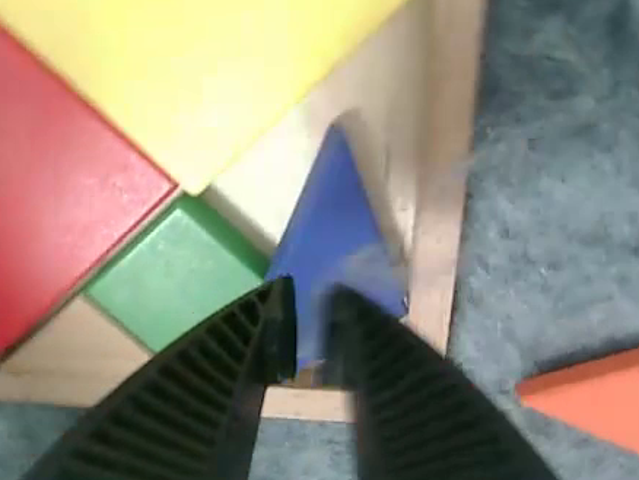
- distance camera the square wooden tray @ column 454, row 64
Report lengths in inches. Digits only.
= 5.1
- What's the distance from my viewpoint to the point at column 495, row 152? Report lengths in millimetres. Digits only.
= 146
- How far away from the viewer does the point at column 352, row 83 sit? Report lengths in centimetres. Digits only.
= 14.0
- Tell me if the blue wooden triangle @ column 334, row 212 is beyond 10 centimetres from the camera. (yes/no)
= Yes
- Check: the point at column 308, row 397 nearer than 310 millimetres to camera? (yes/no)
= Yes
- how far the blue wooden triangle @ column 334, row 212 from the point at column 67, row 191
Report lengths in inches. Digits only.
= 2.3
